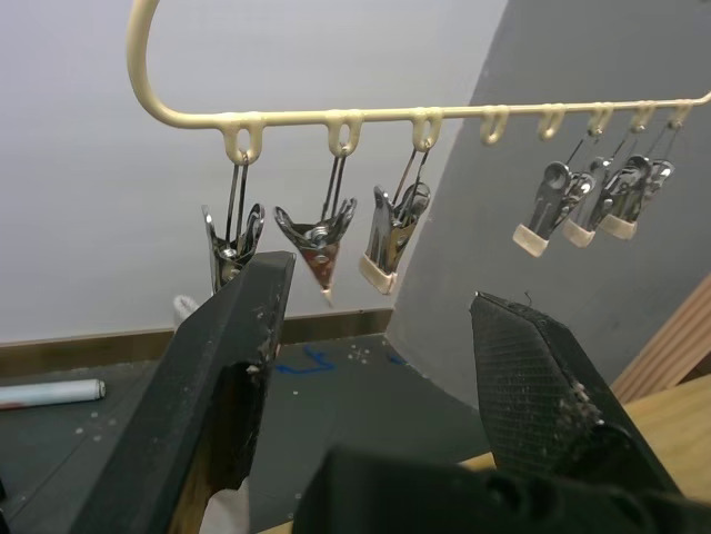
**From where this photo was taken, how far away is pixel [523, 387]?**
~0.078 m.

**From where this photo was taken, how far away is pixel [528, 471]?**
~0.072 m.

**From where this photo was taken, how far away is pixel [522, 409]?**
~0.077 m.

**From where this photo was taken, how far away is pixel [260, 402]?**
~0.068 m.

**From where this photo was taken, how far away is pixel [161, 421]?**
~0.062 m.

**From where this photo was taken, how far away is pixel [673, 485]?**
~0.061 m.

